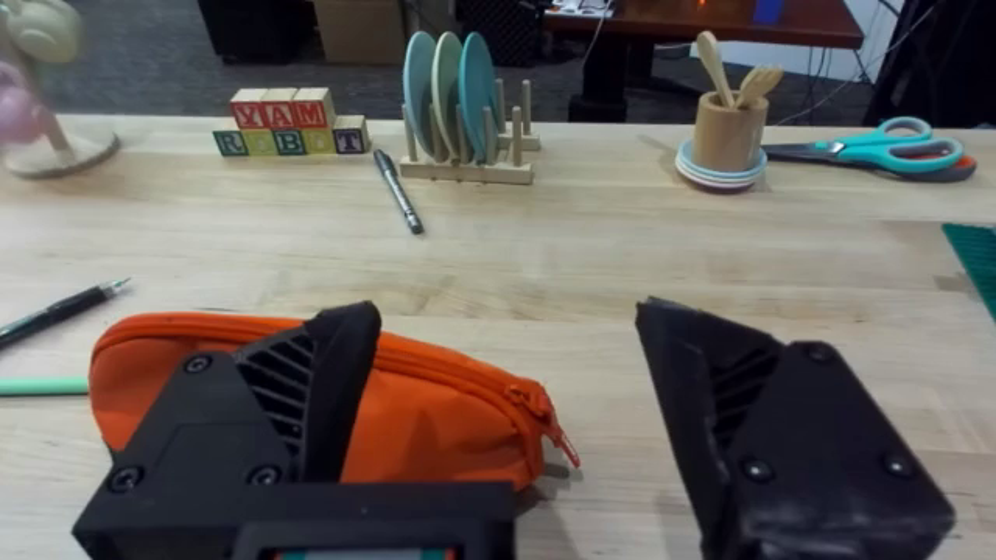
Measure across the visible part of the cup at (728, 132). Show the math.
True size ≈ 5.4 cm
Endpoints: (696, 127), (759, 138)
Size in pixels = sqrt((759 - 696)^2 + (138 - 127)^2) = 64 px
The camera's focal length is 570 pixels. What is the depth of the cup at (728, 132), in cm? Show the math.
Depth = focal length * true size / size in pixels = 570 * 5.4 / 64 = 48.1 cm
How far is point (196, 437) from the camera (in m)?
0.12
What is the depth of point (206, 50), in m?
3.39
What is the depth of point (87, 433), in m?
0.34
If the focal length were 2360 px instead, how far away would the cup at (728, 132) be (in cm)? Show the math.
Depth = focal length * true size / size in pixels = 2360 * 5.4 / 64 = 199.1 cm
